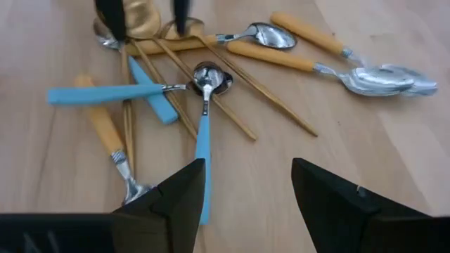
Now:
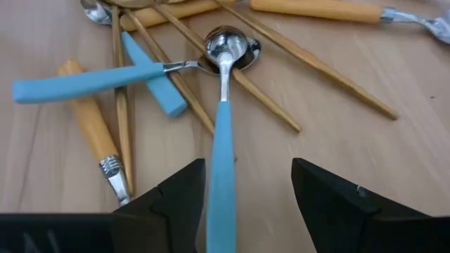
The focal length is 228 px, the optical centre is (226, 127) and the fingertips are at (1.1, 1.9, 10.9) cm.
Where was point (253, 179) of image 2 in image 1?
[223, 172]
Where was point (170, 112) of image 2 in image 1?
[165, 120]
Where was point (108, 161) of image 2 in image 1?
[117, 153]
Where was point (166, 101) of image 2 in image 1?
[162, 112]
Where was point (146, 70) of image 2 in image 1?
[149, 88]
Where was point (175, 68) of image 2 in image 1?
[170, 89]
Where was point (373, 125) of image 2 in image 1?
[302, 140]
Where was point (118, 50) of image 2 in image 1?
[125, 70]
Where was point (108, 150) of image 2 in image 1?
[116, 145]
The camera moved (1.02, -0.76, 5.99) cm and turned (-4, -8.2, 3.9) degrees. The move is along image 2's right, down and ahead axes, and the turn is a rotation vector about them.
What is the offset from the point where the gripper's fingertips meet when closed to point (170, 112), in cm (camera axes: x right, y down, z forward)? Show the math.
Same point in image 1: (165, 120)
Lens distortion: small
Corrected for the turn = (165, 120) rotated by (4, 8.2, -3.9) degrees = (198, 107)
Disparity in x = 198 - 170 = 28 px
Pixels from centre = 198 - 226 = -28 px
Depth = (focal length × move right - pixels from centre × move ahead) / disparity = (228 × 1.02 - (-28) × 5.99) / 28 = (232.56 - (-167.72)) / 28 = 400.28 / 28 = 14.3 cm
Right of the camera = (x - centre x) × depth / focal length = (170 - 226) × 14.3 / 228 = -3.5 cm
Down from the camera = (y - centre y) × depth / focal length = (112 - 127) × 14.3 / 228 = -0.9 cm
Offset = (right, down, depth) - fingertips = (-3.5, -0.9, 14.3) - (1.1, 1.9, 10.9) = (-4.6, -2.8, 3.4) cm
Is that point where the fingertips would close? no
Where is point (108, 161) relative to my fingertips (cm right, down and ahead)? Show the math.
Same point in image 1: (117, 153)
Lens distortion: small
Corrected for the turn = (117, 153) rotated by (4, 8.2, -3.9) degrees = (157, 142)
Disparity in x = 157 - 108 = 49 px
Pixels from centre = 157 - 226 = -69 px
Depth = (focal length × move right - pixels from centre × move ahead) / disparity = (228 × 1.02 - (-69) × 5.99) / 49 = (232.56 - (-413.31)) / 49 = 645.87 / 49 = 13.2 cm
Right of the camera = (x - centre x) × depth / focal length = (108 - 226) × 13.2 / 228 = -6.8 cm
Down from the camera = (y - centre y) × depth / focal length = (161 - 127) × 13.2 / 228 = 2.0 cm
Offset = (right, down, depth) - fingertips = (-6.8, 2.0, 13.2) - (1.1, 1.9, 10.9) = (-7.9, 0.1, 2.3) cm
Is that point where the fingertips would close? no
